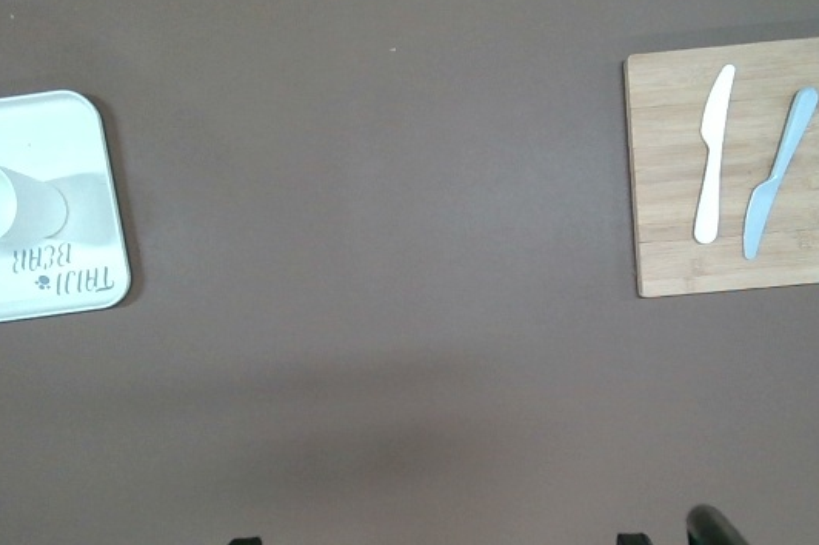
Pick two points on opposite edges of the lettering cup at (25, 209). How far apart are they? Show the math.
Actual size ≈ 6.6 cm
Opposite edges: (25, 176), (25, 242)
Apparent size = 242 - 176 = 66 px
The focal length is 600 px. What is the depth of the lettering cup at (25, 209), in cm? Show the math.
Distance = focal length * actual size / apparent size = 600 * 6.6 / 66 = 60.0 cm
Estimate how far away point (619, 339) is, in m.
0.62
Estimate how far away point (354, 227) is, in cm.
61.0
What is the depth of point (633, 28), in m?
0.59
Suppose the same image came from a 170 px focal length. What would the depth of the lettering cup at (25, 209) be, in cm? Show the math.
Distance = focal length * actual size / apparent size = 170 * 6.6 / 66 = 17.0 cm
